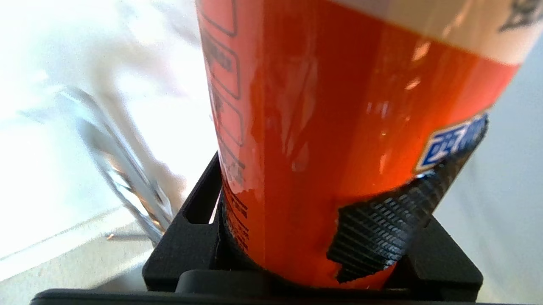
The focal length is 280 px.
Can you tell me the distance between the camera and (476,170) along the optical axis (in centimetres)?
30.6

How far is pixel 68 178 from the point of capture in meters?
0.406

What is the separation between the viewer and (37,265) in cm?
47.1

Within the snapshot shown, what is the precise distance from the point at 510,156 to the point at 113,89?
46.2 cm

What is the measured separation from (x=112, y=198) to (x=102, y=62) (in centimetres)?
23.4

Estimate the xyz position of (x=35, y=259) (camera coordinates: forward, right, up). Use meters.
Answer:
(0.461, -0.400, -0.174)

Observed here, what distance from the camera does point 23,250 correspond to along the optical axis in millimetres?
440

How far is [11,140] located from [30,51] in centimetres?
11.9

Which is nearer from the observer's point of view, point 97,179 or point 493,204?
point 493,204

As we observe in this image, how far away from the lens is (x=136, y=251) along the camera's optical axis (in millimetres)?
489

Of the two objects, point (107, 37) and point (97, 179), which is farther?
point (97, 179)

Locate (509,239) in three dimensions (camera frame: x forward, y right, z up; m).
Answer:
(0.305, 0.262, -0.093)

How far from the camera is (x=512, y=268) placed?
1.038 feet

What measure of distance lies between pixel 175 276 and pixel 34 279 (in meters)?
0.570

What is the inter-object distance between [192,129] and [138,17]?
18.7 cm

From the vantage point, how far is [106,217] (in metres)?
0.486

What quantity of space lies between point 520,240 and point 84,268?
62.1 cm

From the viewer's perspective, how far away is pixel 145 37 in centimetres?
34.7

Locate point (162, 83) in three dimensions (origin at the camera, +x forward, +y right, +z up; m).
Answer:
(0.394, -0.158, 0.104)

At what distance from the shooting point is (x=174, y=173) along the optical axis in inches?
19.88
